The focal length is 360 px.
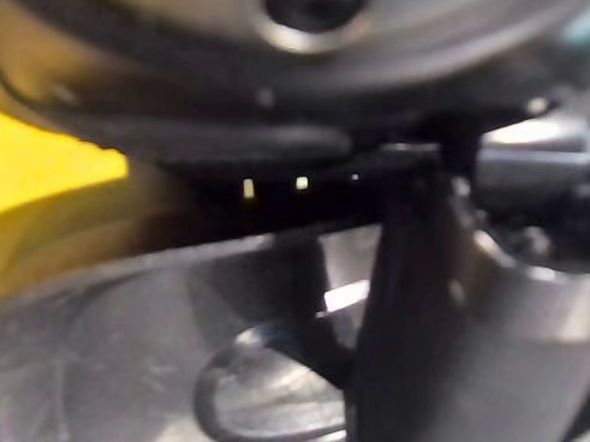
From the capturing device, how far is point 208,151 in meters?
0.064

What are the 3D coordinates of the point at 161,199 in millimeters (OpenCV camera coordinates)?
(-31, -5, 84)

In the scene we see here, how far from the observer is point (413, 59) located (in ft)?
0.153

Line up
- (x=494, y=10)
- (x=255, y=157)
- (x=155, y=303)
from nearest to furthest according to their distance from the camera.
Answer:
(x=494, y=10) → (x=255, y=157) → (x=155, y=303)

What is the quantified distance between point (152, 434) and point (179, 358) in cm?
2.6

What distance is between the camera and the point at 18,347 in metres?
0.082

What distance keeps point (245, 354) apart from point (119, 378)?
0.114ft

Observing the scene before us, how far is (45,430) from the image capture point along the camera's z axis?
90 millimetres

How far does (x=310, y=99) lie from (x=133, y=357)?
3.32 inches

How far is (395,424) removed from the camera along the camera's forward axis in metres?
0.063

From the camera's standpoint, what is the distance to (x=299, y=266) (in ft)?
0.324

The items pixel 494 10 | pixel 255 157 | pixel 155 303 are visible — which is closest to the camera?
pixel 494 10

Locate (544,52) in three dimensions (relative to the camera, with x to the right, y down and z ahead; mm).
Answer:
(31, -21, 47)

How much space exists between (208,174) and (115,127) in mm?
24

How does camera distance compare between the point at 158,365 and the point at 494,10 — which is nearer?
the point at 494,10

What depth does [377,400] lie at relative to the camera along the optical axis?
66 mm

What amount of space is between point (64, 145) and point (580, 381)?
108mm

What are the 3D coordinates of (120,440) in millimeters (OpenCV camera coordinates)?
(-50, 63, 99)

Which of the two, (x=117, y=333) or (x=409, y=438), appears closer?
(x=409, y=438)

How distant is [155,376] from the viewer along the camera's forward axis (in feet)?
0.327

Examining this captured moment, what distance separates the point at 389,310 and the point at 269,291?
0.046 m

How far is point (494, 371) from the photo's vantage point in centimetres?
4.9

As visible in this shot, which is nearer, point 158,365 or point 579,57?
point 579,57
